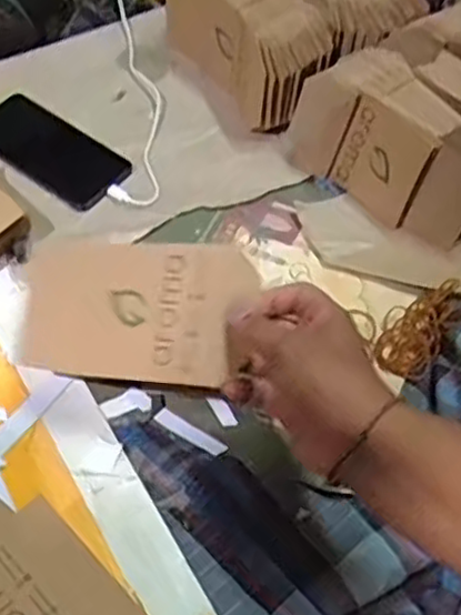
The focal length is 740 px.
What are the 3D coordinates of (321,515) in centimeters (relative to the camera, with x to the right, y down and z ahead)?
(6.7, 15.3, 53.5)

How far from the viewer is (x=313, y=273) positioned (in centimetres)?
68.9

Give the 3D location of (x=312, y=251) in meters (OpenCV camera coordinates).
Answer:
(0.077, -0.052, 0.703)

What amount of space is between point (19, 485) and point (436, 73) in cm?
52.3

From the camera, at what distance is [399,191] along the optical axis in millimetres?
709

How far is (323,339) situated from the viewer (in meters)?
0.456

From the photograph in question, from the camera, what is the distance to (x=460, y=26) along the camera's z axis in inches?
28.86

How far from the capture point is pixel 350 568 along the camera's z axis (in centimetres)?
50.0

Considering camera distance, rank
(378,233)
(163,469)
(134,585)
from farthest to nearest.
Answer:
(378,233), (163,469), (134,585)

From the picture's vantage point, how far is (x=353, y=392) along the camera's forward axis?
1.409 feet

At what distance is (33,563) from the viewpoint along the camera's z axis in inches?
18.47

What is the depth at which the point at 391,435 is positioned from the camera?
0.416 metres

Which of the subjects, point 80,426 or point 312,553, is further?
point 80,426

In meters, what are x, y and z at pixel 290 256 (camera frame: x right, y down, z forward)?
(0.056, -0.046, 0.701)

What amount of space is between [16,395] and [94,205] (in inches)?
8.91

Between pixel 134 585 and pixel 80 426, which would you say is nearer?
pixel 134 585

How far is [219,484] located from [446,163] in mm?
346

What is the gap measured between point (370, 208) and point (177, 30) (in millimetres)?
297

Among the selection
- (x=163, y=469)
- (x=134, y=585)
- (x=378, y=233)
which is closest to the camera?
(x=134, y=585)

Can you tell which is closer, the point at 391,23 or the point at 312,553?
the point at 312,553

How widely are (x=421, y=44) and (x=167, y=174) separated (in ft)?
0.879

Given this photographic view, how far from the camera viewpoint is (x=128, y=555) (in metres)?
0.505

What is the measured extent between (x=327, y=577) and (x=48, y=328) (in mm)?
270
